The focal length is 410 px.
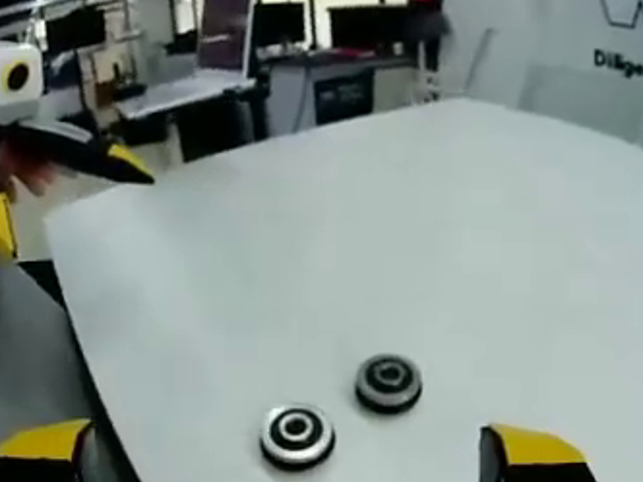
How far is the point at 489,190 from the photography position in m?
0.554

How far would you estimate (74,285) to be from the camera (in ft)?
1.221

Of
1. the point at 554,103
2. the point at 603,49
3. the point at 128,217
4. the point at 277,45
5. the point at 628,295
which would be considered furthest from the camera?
the point at 277,45

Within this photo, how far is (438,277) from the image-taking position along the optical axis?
378mm

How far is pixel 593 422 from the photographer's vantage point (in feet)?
0.716

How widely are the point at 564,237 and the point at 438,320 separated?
23.5cm

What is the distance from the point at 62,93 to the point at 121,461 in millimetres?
3636

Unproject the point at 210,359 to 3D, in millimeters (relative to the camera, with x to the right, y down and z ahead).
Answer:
(-83, 90, 293)

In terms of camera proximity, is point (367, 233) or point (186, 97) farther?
point (186, 97)

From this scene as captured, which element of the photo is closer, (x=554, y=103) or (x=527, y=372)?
(x=527, y=372)

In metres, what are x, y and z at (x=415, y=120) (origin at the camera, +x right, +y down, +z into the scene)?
(0.224, -0.280, 0.916)

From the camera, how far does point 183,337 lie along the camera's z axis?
12.33 inches

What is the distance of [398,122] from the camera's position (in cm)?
89.6

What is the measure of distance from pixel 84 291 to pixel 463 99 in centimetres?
115.6

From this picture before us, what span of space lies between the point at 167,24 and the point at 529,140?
5.220 m

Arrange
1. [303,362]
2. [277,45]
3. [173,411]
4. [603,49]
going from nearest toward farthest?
[173,411], [303,362], [603,49], [277,45]

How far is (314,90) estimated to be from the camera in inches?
82.89

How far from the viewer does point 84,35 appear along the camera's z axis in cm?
263.9

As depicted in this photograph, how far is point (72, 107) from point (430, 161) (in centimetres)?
341.5

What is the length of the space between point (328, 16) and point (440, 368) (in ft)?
11.514

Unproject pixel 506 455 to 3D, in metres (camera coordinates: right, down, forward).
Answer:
(0.048, 0.054, 0.086)

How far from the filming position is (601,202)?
1.695ft

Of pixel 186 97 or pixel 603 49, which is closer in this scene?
pixel 186 97
